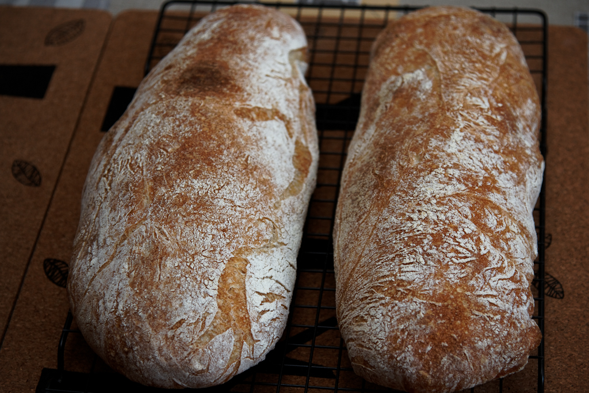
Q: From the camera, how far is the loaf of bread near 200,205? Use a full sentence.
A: The distance between the lens and the loaf of bread near 200,205 is 484 mm.
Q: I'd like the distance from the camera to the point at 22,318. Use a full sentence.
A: The distance between the lens and the point at 22,318 is 536 mm.
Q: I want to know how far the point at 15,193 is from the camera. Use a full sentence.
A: Seen from the camera, the point at 15,193 lies at a depth of 593 mm.
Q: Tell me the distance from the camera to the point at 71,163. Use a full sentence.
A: From the lens, the point at 71,163 is about 609 mm away.
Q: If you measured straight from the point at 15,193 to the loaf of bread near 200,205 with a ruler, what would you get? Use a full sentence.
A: The vector from the point at 15,193 to the loaf of bread near 200,205 has a length of 199 mm.
